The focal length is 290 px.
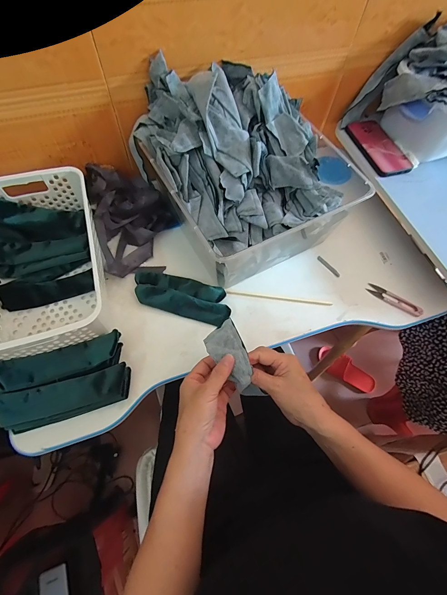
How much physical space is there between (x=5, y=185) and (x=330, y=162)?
0.64 m

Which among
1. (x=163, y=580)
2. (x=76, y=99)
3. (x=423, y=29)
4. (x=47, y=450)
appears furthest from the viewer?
(x=423, y=29)

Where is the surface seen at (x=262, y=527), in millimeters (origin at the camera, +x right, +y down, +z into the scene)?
(60, 352, 435)

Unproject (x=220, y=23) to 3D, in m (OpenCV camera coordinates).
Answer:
(-0.005, -0.441, 0.458)

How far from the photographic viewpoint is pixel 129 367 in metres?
0.45

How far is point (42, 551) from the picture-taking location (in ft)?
1.95

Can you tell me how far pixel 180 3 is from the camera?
0.43m

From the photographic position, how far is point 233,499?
45.2 cm

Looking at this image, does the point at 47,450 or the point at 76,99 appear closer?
the point at 47,450

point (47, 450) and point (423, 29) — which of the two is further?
point (423, 29)

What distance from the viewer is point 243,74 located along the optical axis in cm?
50.7

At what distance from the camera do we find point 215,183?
474 mm

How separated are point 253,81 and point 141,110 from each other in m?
0.21

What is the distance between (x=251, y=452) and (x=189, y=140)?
21.00 inches

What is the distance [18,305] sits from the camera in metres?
0.50

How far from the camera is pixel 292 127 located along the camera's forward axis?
0.49 metres

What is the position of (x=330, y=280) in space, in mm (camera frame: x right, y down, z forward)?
(206, -34, 547)

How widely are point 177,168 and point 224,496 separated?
0.55 metres

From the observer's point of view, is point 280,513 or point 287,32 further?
point 287,32

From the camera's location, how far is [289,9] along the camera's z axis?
476 millimetres

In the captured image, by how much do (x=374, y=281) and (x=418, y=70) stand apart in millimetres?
447

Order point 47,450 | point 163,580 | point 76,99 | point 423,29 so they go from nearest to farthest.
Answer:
point 163,580
point 47,450
point 76,99
point 423,29

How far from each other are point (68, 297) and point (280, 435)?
0.45 m
